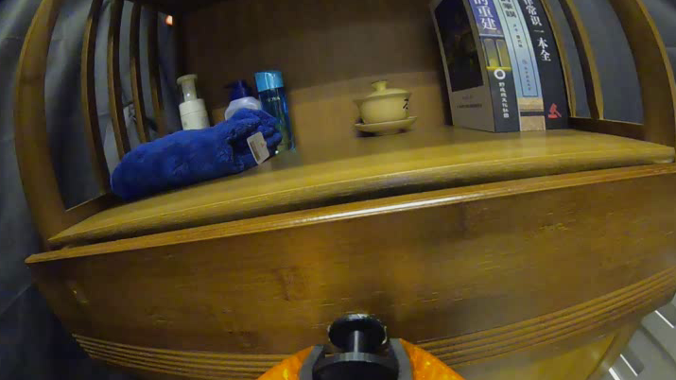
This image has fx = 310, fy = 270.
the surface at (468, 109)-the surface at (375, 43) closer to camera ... the surface at (468, 109)
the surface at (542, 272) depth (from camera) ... 12.4 centimetres
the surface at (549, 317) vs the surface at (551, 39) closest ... the surface at (549, 317)
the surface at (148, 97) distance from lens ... 50.5 centimetres
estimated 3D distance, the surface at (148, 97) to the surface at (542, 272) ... 66.2 centimetres
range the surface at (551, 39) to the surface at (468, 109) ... 16.1 centimetres
